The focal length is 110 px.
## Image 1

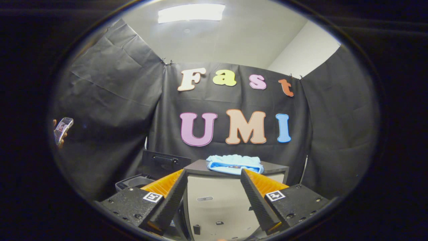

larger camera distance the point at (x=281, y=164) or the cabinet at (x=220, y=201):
the point at (x=281, y=164)
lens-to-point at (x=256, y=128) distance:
83.7 cm
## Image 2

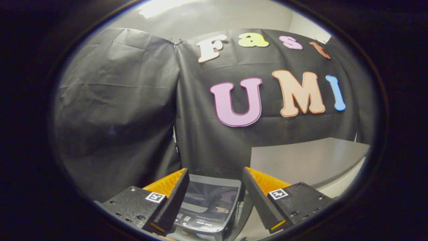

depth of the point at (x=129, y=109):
43.8 cm
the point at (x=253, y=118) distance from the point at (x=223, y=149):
19.0 cm
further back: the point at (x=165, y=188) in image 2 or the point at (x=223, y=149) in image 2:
the point at (x=223, y=149) in image 2
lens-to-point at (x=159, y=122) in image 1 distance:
84.8 cm
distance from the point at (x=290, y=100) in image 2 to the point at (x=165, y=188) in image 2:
47.0 cm
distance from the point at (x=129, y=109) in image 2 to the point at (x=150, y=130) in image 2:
18.5 cm
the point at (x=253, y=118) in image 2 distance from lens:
39.5 cm
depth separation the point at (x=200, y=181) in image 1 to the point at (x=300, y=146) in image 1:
48.9 cm
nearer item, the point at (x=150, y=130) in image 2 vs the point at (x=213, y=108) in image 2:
the point at (x=213, y=108) in image 2
